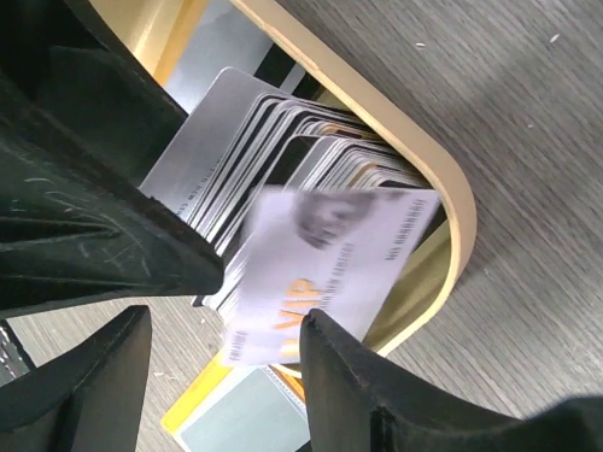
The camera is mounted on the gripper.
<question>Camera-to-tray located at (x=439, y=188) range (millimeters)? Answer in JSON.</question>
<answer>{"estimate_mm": 162}</answer>
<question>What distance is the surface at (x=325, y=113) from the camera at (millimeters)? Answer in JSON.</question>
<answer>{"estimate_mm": 172}</answer>
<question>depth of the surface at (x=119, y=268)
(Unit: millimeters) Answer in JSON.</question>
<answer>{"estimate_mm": 140}</answer>
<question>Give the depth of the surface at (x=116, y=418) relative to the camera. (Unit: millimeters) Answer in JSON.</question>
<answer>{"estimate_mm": 98}</answer>
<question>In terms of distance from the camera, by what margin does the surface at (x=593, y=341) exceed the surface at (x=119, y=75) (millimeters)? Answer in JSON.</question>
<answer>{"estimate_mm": 41}</answer>
